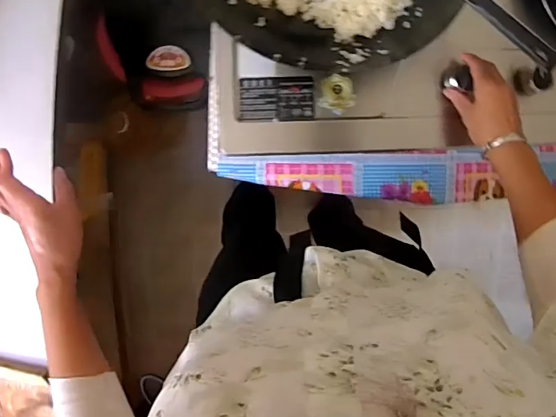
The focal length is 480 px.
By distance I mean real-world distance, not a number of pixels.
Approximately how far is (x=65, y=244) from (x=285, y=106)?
12.87 inches

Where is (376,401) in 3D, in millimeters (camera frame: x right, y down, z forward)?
(50, 102, 234)

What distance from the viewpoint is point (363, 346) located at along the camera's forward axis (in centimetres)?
28.0

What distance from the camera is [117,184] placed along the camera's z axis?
125.3cm

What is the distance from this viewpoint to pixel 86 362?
1.383ft

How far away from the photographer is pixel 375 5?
1.610 feet

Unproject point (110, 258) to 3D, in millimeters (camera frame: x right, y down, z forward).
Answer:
(-443, 144, 1230)

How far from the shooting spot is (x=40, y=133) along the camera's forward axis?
2.147 feet

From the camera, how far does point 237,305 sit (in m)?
0.485

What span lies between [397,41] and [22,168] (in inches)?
22.11

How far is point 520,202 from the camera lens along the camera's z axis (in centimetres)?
45.2

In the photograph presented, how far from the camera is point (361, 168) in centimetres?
72.8

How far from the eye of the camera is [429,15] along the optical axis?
0.485 meters

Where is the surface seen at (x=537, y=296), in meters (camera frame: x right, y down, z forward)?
(0.243, 0.093, 0.406)
